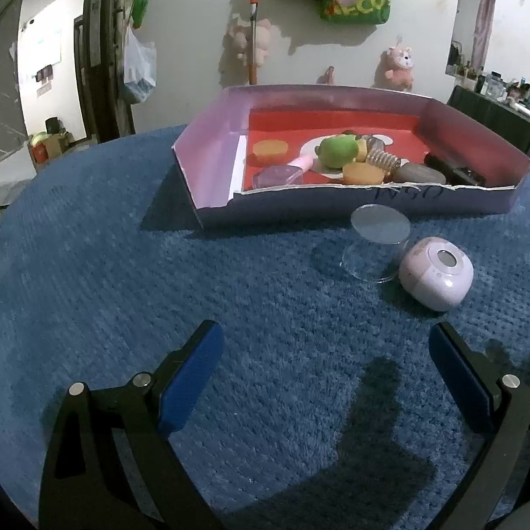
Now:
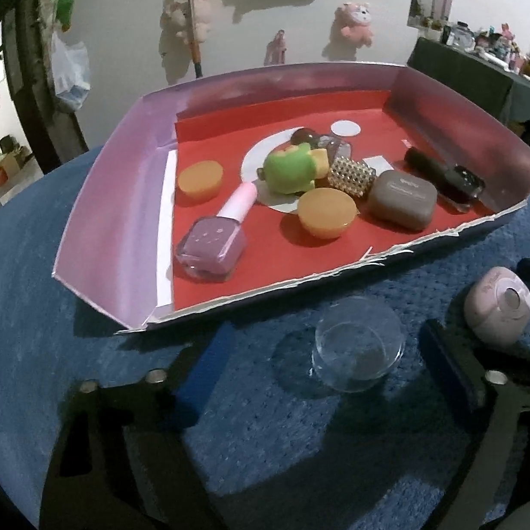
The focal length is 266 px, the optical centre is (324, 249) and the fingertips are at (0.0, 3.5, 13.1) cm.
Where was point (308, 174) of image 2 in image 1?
[352, 151]
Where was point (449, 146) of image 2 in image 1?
[462, 160]
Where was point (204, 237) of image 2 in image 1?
[275, 171]
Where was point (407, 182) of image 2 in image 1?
[423, 169]
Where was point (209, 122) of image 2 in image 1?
[275, 119]
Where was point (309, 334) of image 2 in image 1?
[342, 242]
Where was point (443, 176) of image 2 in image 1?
[452, 171]
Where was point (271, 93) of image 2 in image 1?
[325, 106]
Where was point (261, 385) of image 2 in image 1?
[300, 266]
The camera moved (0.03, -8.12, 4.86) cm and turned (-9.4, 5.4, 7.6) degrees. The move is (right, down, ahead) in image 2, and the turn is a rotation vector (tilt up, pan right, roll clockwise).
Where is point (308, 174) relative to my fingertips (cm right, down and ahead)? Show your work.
Same point in image 1: (352, 151)
Lens distortion: small
Without the rotation = (352, 151) rotated by (9.4, -5.4, -7.6) degrees = (311, 97)
Parallax in y = 97 - 174 = -77 px
Pixels from centre = 97 - 249 = -152 px
Depth = (focal length * move down - pixels from centre * move ahead) / parallax = (266 * (-8.12) - (-152) * 4.86) / (-77) = (-2159.92 - (-738.72)) / (-77) = -1421.2 / (-77) = 18.5 cm
Right of the camera ~ -1.1 cm
Down from the camera ~ -5.4 cm
Offset = (right, down, depth) - fingertips = (-1.1, -5.4, 18.5) - (0.0, 3.5, 13.1) = (-1.1, -8.9, 5.4) cm
Between the fingers? no
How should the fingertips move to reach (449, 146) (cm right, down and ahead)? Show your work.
Same point in image 1: (462, 160)
Lens distortion: too large to triangulate
Depth ~ 25.1 cm
Right of the camera ~ 13.6 cm
Down from the camera ~ -11.2 cm
Offset = (right, down, depth) - fingertips = (13.6, -11.2, 25.1) - (0.0, 3.5, 13.1) = (13.6, -14.7, 12.0) cm
Between the fingers? no
